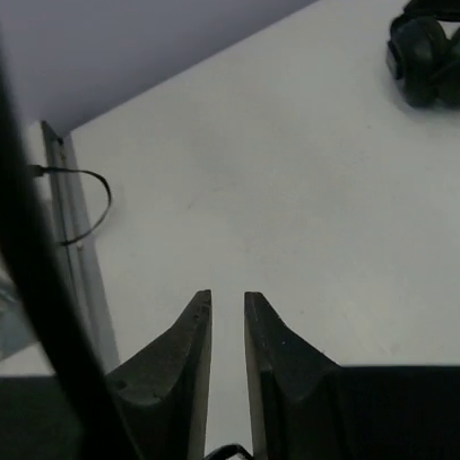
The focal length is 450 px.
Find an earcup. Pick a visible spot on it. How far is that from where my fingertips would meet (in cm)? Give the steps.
Where the fingertips would meet: at (226, 301), depth ≈ 14.9 cm
Earcup: at (419, 44), depth ≈ 42.2 cm
Forward = object depth − fingertip depth = 42.2 − 14.9 = 27.3 cm
Right of the fingertips ≈ 18.1 cm
Down from the fingertips ≈ -20.2 cm
Total distance = √(forward² + right² + down²) = √(27.3² + 18.1² + (-20.2)²) = 38.5 cm
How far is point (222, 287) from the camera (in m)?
0.406
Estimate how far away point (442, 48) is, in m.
0.409
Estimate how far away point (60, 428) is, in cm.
3.1
